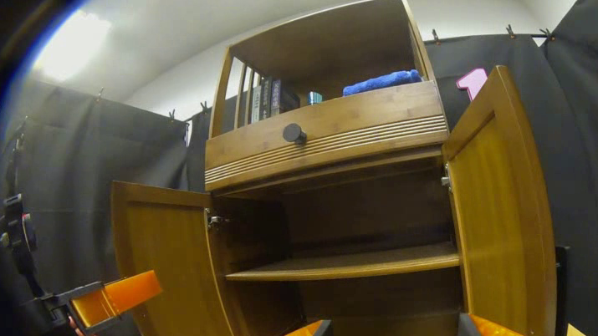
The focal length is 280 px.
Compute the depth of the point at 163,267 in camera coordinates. approximately 19.2 in
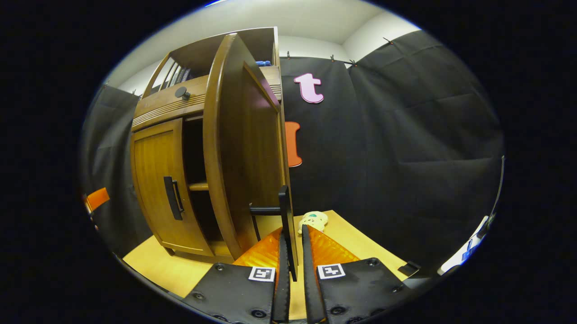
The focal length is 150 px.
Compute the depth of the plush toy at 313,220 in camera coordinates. approximately 25.0 in
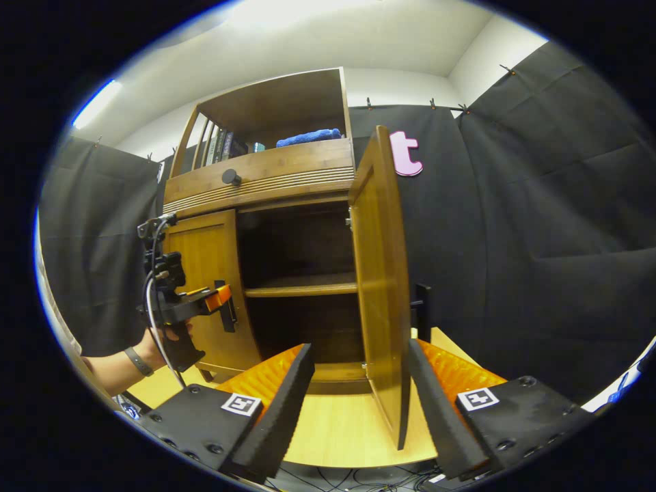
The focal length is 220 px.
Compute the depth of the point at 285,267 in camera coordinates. approximately 33.2 in
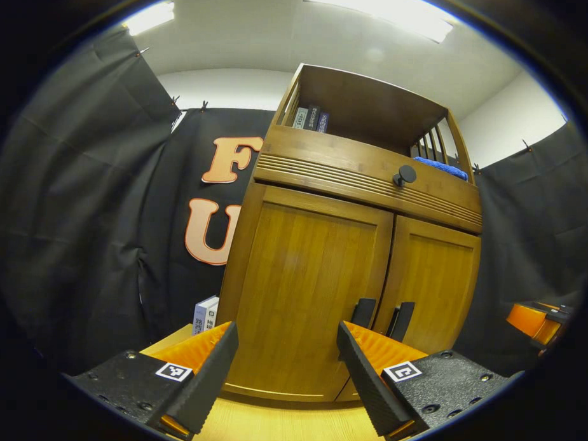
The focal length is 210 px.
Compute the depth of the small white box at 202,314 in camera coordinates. approximately 19.2 in
